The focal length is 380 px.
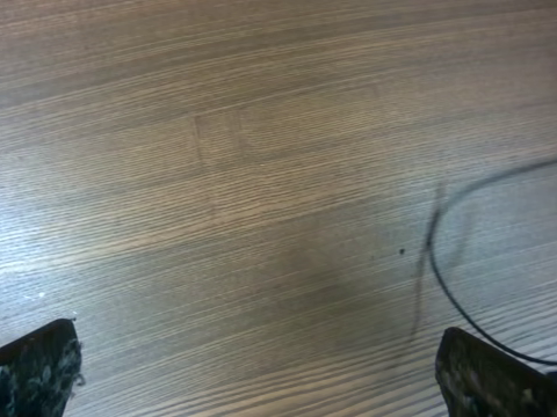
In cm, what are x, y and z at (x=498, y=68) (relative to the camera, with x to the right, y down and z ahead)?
(21.9, -13.9, 38.1)

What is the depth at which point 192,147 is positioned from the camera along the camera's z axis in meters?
0.31

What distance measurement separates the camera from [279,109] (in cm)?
33.1

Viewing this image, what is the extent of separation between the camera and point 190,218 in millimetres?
306

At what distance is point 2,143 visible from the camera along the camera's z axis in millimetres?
283

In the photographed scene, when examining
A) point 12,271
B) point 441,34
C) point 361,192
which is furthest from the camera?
point 441,34

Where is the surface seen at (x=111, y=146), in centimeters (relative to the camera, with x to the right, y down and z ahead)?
(-13.5, -5.0, 29.9)

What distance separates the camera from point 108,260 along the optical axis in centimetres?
29.0

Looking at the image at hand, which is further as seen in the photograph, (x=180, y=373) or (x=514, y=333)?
(x=514, y=333)

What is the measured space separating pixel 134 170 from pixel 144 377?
16.3cm

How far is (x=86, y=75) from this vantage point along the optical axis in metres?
0.30

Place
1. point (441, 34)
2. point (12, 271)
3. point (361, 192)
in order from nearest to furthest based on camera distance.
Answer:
point (12, 271), point (361, 192), point (441, 34)

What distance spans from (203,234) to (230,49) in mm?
164

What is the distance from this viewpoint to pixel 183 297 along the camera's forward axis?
29.8 cm

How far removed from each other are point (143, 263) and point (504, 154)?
1.145ft

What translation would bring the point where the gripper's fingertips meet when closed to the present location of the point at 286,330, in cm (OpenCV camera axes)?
(1.1, 6.8, 21.7)

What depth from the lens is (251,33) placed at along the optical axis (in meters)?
0.33

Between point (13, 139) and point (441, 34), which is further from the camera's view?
point (441, 34)

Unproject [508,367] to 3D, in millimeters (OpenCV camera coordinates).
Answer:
(44, 30, 72)

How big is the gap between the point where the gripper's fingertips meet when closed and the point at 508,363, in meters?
0.05

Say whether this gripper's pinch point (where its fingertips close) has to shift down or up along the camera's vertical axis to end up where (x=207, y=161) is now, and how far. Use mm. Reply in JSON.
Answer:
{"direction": "up", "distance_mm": 73}

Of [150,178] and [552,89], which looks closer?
[150,178]

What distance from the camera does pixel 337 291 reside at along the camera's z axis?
0.32 m

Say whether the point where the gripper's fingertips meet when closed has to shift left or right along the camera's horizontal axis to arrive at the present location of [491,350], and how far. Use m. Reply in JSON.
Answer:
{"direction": "right", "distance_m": 0.049}

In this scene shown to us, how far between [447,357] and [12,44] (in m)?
0.36

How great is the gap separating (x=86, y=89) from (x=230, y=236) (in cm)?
16.8

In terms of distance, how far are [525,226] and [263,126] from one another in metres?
0.27
